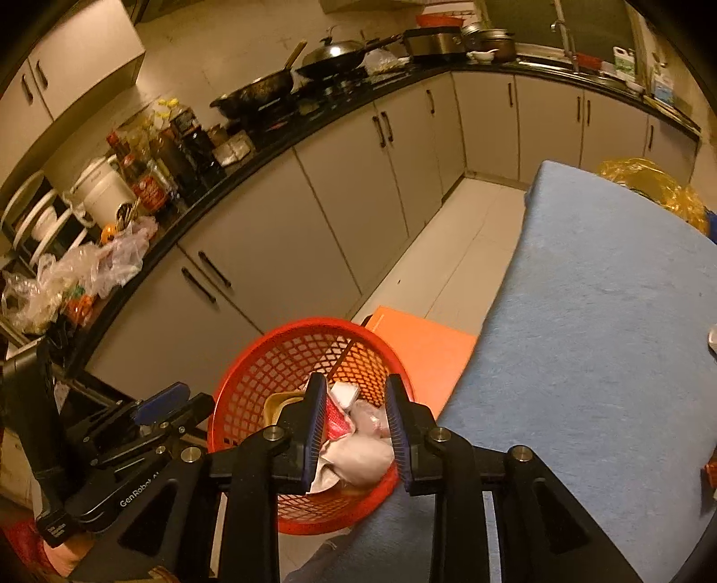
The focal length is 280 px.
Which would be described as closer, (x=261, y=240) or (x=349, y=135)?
(x=261, y=240)

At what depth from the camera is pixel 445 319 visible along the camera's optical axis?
1045mm

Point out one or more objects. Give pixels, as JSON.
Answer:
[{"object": "blue cloth-covered table", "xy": [605, 314]}]

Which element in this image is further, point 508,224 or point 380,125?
point 508,224

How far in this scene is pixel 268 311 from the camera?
79.8 cm

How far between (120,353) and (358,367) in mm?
587

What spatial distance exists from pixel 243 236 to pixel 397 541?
0.683 meters

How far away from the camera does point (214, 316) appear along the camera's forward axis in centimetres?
66.1

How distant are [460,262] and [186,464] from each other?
4.176ft

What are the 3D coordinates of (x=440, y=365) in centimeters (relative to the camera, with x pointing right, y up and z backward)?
(13.0, -8.3, -38.8)

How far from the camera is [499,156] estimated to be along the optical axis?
1257mm

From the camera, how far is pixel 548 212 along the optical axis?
271 mm

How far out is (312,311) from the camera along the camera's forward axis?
3.111 ft

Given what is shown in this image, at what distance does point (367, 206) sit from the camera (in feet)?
3.132

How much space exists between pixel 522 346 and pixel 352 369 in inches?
7.13

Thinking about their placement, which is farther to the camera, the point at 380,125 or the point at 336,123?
the point at 380,125

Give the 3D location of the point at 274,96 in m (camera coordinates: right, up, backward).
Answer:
(-0.264, 0.722, -0.696)

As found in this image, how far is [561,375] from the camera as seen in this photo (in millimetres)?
173
